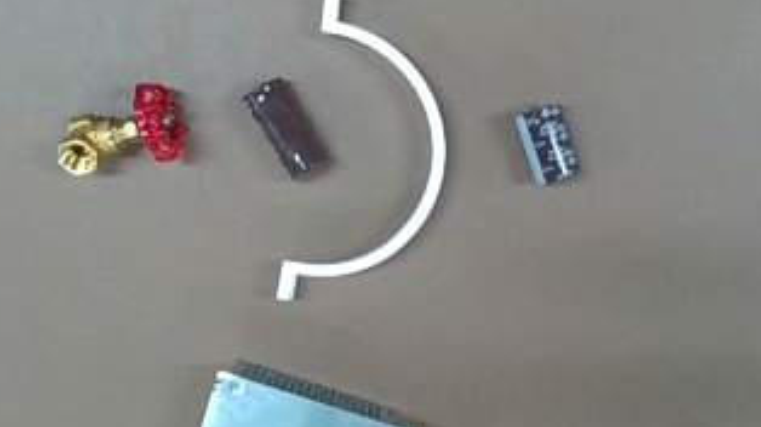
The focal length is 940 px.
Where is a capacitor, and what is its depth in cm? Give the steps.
Pixel: (553, 144)
Edges: (535, 106), (558, 181)
Apparent span = √((558 - 535)² + (181 - 106)²) = 78 px
Physical span ≈ 4.9 cm
Distance = focal length × physical span / apparent span = 940 × 4.9 / 78 = 59.1 cm
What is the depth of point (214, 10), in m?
0.607
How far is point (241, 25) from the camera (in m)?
0.608
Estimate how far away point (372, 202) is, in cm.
61.9
